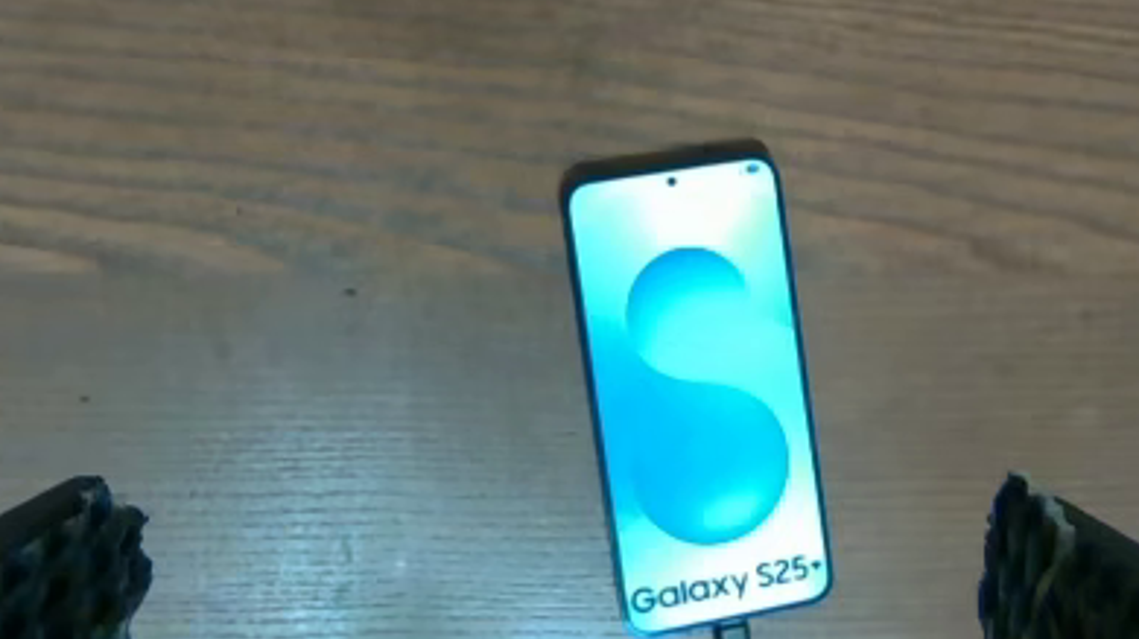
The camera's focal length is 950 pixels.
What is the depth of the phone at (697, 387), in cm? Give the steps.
Physical size ≈ 15.9 cm
Opposite edges: (664, 154), (730, 616)
Size in pixels = √((730 − 664)² + (616 − 154)²) = 467 px
Depth = focal length × physical size ÷ size in pixels = 950 × 15.9 ÷ 467 = 32.3 cm
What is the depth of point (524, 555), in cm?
32.1
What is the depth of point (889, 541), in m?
0.34
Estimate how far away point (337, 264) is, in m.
0.31
